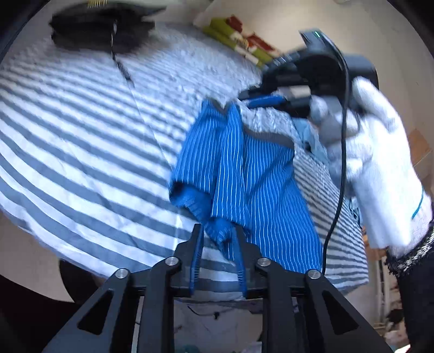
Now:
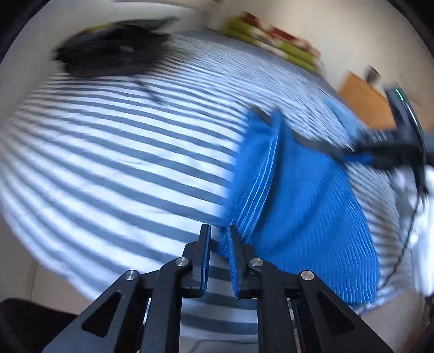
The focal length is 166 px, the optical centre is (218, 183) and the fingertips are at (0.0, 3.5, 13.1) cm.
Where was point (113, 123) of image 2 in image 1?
[87, 90]
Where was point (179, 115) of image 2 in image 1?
[143, 93]
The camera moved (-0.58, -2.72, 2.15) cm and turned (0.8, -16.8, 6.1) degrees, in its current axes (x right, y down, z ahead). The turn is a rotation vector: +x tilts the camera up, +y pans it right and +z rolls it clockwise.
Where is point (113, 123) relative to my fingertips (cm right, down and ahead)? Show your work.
Same point in image 1: (87, 90)
Lens distortion: too large to triangulate
Estimated depth ≈ 15.3 cm
Right of the camera ≈ -11.9 cm
Down from the camera ≈ -6.9 cm
From the fingertips = (right, down, depth) - fingertips = (-11.9, -6.9, 15.3) - (0.0, 3.5, 13.1) = (-11.9, -10.4, 2.2) cm
Between the fingers? no
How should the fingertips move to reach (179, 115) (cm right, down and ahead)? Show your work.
Same point in image 1: (143, 93)
Lens distortion: too large to triangulate
Estimated depth ≈ 18.7 cm
Right of the camera ≈ -4.7 cm
Down from the camera ≈ -8.3 cm
From the fingertips = (right, down, depth) - fingertips = (-4.7, -8.3, 18.7) - (0.0, 3.5, 13.1) = (-4.7, -11.8, 5.6) cm
Between the fingers? no
